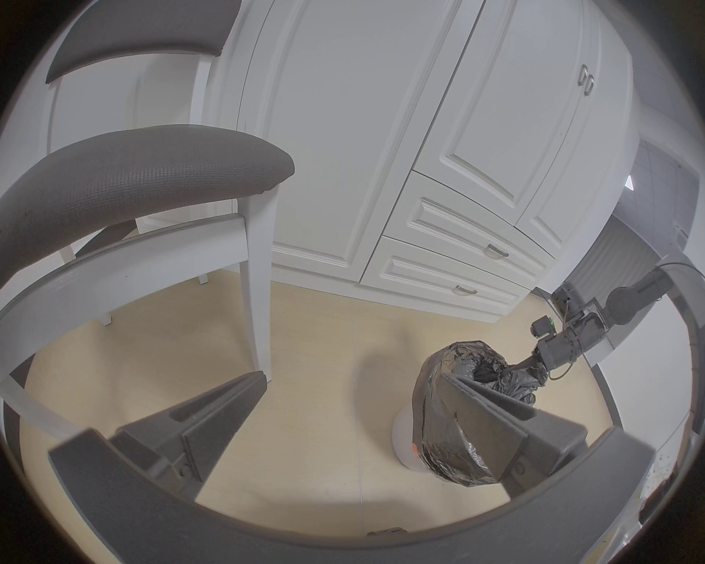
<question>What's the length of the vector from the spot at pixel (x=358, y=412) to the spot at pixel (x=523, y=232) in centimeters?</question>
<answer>73.6 centimetres.</answer>
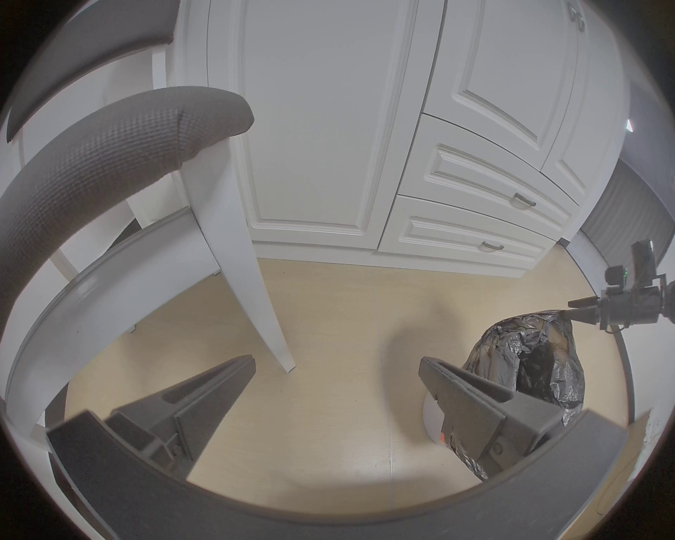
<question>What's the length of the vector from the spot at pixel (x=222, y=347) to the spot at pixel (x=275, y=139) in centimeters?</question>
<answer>47.5 centimetres.</answer>
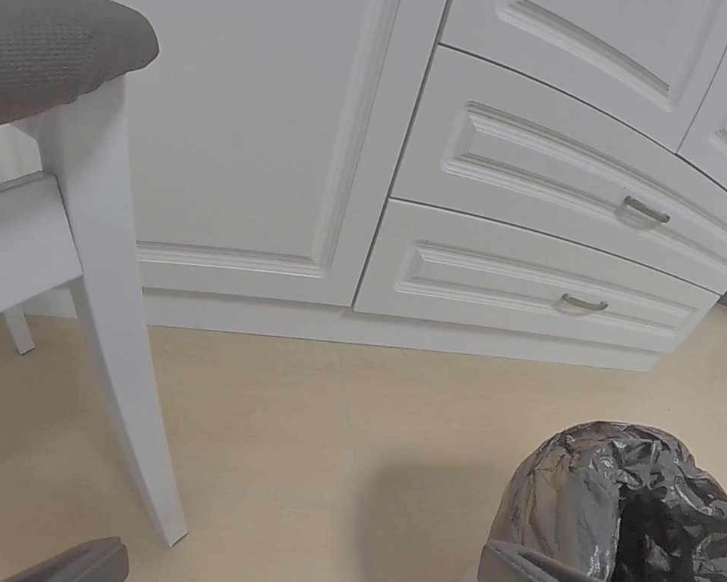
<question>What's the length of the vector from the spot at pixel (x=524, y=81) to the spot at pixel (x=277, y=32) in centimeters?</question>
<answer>26.9 centimetres.</answer>
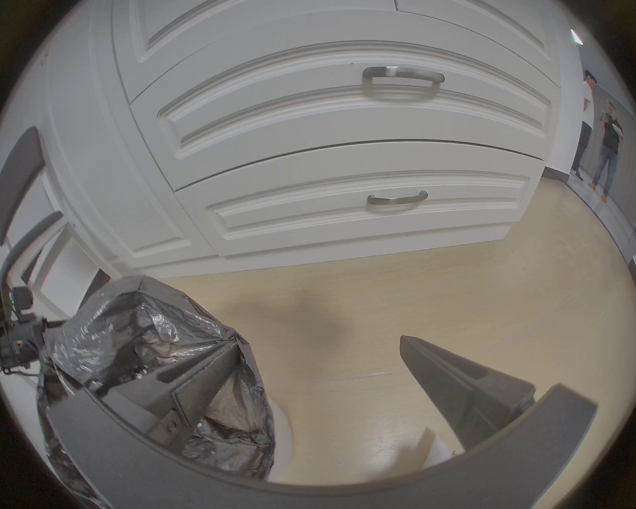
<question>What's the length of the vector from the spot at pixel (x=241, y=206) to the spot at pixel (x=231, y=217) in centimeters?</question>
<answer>3.4 centimetres.</answer>
